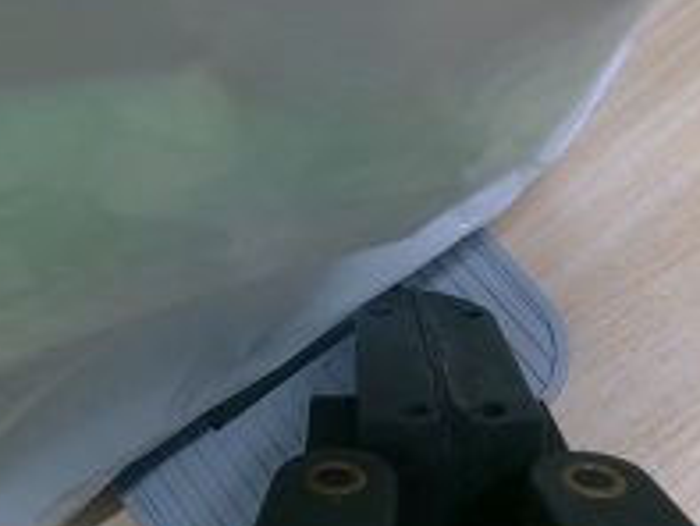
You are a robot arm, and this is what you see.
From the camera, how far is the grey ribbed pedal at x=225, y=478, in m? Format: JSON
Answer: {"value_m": 0.108}
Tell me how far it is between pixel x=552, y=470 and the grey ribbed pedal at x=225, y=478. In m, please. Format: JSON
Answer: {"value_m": 0.053}
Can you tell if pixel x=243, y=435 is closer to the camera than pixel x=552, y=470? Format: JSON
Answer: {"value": false}
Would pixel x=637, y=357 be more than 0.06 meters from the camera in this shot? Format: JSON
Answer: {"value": true}
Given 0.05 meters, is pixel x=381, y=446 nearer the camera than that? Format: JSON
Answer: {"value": false}
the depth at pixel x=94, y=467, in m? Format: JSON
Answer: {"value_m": 0.105}
